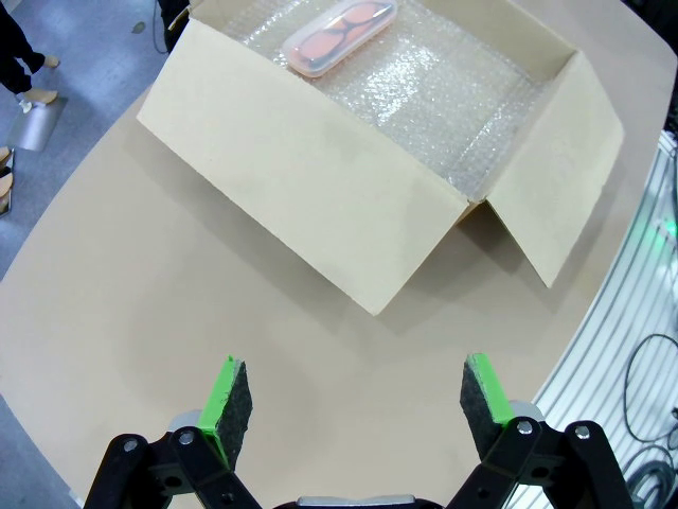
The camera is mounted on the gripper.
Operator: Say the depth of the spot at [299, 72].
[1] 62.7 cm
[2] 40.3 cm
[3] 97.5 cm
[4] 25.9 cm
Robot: 2
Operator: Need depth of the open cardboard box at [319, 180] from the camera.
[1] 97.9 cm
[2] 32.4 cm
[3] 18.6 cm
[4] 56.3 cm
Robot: 2
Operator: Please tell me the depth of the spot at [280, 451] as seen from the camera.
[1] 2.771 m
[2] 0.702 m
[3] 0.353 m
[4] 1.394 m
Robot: 3
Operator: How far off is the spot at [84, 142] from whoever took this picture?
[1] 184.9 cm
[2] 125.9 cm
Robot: 2
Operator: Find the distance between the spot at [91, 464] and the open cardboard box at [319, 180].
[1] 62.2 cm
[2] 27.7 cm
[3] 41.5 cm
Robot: 3
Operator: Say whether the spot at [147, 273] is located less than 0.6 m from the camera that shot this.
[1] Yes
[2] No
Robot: 1
